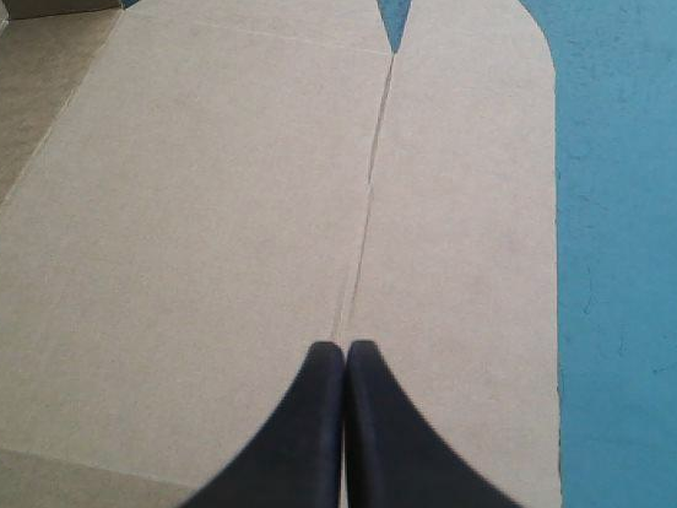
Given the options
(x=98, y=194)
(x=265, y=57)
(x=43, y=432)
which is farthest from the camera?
(x=265, y=57)

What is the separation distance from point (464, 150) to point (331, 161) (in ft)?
0.251

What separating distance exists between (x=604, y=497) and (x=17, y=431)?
24.4 centimetres

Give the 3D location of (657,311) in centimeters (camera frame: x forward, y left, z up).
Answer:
(29.3, -15.2, -2.7)

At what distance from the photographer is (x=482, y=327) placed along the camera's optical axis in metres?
0.289

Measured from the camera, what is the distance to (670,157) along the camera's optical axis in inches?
13.44

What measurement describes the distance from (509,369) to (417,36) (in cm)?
23.3

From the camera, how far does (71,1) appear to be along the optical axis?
39.9cm

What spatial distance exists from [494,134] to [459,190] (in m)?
0.048

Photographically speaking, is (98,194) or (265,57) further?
(265,57)

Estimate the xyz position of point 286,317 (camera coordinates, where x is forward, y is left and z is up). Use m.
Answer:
(0.291, 0.025, -0.030)

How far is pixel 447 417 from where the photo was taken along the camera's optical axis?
267 mm

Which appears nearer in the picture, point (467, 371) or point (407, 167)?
point (467, 371)

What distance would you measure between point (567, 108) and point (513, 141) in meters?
0.045

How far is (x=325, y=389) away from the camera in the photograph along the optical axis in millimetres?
98

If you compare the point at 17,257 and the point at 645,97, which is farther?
the point at 645,97

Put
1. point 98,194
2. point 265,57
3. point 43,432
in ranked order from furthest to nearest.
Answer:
point 265,57 → point 98,194 → point 43,432

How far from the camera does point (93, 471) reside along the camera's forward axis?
255mm

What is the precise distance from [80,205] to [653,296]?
0.294 m

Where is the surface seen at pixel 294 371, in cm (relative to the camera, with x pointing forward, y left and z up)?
(27.7, 2.0, -5.3)

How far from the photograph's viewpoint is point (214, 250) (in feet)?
1.015

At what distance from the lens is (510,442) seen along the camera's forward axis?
26.2cm

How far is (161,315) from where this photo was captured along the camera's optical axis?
291 mm
